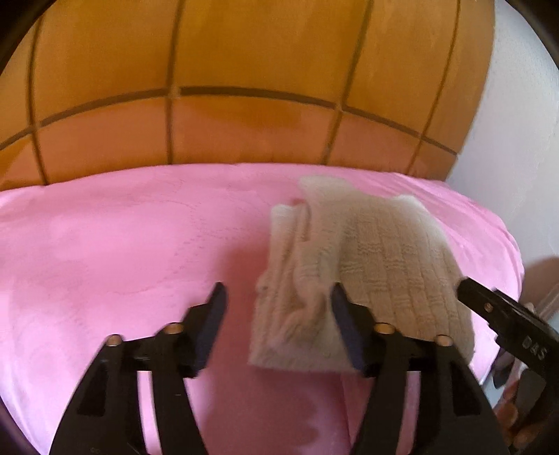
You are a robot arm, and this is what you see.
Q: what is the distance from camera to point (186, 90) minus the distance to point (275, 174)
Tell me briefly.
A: Close to -0.126 m.
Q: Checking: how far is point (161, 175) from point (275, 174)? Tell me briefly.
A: Around 0.240 m, point to point.
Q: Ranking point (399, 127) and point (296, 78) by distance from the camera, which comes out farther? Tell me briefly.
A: Point (399, 127) is further.
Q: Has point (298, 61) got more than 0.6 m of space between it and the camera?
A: no
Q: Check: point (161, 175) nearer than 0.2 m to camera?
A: no
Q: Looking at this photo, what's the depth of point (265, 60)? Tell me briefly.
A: Point (265, 60) sits about 0.325 m away.
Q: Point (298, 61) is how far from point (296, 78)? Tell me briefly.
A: Looks like 0.041 m.
